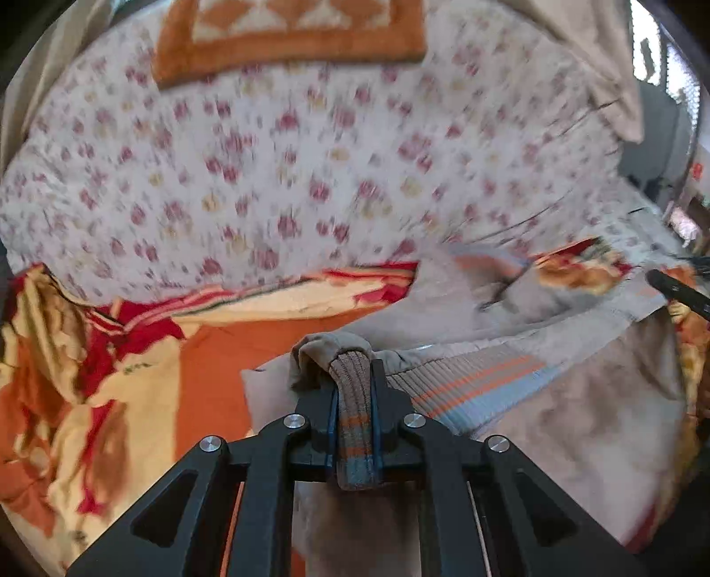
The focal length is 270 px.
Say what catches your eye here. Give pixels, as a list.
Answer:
- blanket (102, 399)

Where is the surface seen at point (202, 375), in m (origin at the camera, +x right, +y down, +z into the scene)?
(-0.152, 0.077, 0.233)

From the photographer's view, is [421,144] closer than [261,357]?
No

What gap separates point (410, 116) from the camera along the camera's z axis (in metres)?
0.329

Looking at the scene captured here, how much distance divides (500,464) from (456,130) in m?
0.444

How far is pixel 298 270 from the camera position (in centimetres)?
33.8

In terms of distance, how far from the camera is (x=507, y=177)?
1.204ft

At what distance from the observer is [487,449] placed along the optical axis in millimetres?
62

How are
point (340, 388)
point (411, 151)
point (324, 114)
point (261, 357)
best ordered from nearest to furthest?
1. point (340, 388)
2. point (261, 357)
3. point (324, 114)
4. point (411, 151)

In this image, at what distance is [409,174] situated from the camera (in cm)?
33.4

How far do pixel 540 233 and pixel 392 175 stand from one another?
30.1 centimetres

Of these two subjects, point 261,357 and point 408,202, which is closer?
point 261,357

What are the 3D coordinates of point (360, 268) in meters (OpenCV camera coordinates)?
(0.006, -0.038, 0.354)

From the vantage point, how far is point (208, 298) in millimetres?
306

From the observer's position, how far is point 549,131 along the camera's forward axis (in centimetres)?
38.0

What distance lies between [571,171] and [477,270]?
392 mm

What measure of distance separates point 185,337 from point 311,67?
1.238 feet

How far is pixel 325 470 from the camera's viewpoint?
0.067 m
